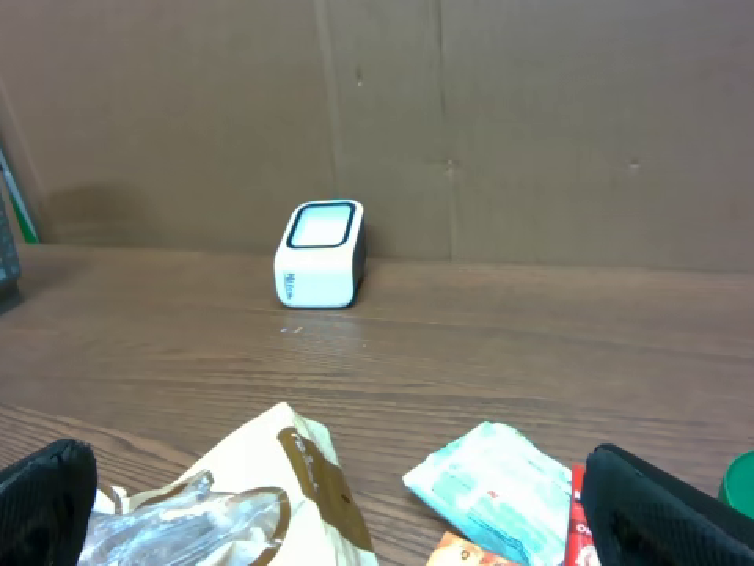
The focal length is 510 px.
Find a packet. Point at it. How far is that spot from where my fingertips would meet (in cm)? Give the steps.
Where the fingertips would meet: at (340, 468), depth ≈ 9.5 cm
Packet: at (490, 481), depth ≈ 29.0 cm
Ahead = object depth - fingertip depth = 29.0 - 9.5 = 19.5 cm
Right of the fingertips ≈ 8.6 cm
Down from the fingertips ≈ 8.0 cm
Straight-line distance = √(ahead² + right² + down²) = √(19.5² + 8.6² + 8.0²) = 22.8 cm
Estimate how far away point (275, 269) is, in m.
0.566
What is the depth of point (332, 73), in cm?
61.2
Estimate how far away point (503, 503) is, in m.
0.278
